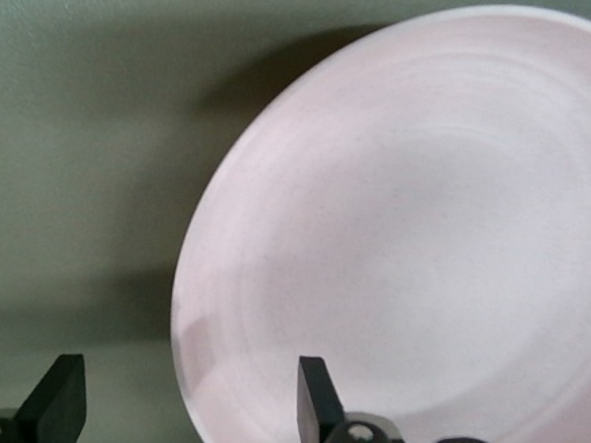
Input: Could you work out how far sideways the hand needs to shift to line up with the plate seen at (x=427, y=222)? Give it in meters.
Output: right 0.087 m
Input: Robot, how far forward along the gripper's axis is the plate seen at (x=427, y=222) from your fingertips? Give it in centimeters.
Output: 3.7 cm
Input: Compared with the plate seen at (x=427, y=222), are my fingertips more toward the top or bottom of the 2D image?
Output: bottom
